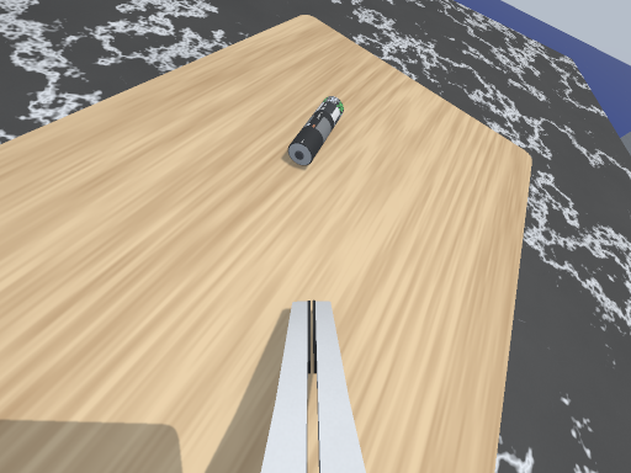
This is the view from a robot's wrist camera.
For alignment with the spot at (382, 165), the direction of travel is right.
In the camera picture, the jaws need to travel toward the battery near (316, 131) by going up.
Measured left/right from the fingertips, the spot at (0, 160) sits 12 cm to the left.
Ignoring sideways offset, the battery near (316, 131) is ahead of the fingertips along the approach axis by 7 cm.
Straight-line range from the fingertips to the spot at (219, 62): 16 cm.
